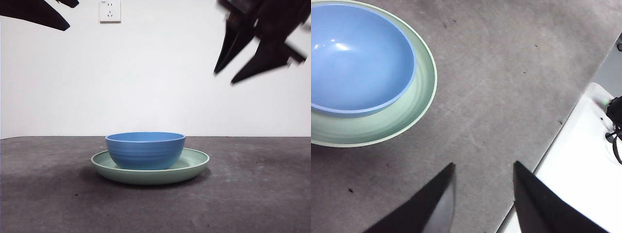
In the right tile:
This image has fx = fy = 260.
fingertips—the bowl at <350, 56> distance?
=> 25.5cm.
